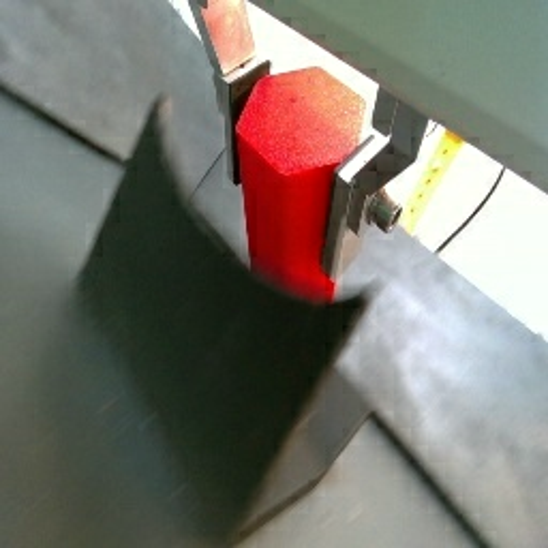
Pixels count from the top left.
What distance is the peg located at (285, 183) from the camera at? (in millimeters) Return JSON. Answer: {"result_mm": 113}
Tell me how far into the scene point (120, 461) sits, measured from the camera. (in millimeters) Return JSON. Answer: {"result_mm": 101}
Not the pixel distance, the real one: how far is the peg located at (285, 183) from point (382, 384)? (in millimeters) Return JSON. Answer: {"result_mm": 242}
